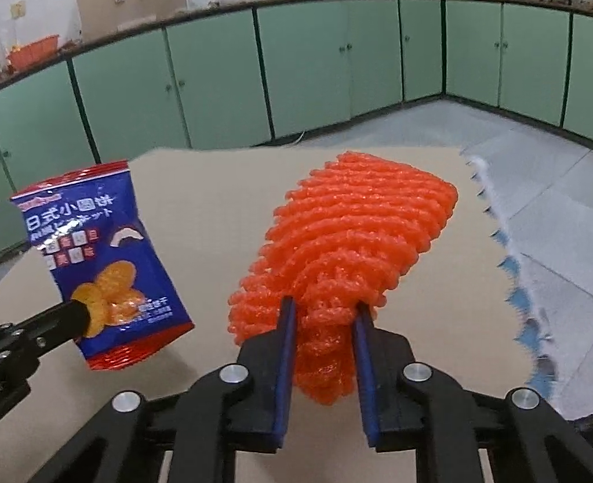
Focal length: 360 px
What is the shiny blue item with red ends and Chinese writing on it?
It is a small packet of snacks.
What is the distance between the camera and the spot at pixel [454, 292]? Round it.
Close to 24 cm.
How far does the scalloped blue-and-white cloth fringe near [509, 260] lie from the point of view of this shot? Round it.
Looks like 25 cm.
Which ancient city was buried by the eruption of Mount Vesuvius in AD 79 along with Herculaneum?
Pompeii
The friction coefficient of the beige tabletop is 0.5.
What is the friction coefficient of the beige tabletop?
The friction coefficient of the beige tabletop is 0.5.
From where this photo was taken, how far away is the spot at pixel [549, 160]? Round it.
139 cm.
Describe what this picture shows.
Black gripper fingers hold a bumpy, ridged orange-red object over a beige table, with a blue snack packet at the left and pale green cabinets behind.
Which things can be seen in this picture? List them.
A bumpy orange-red object, a snack packet, black gripper fingers, a beige tabletop, green cabinets and a grey floor
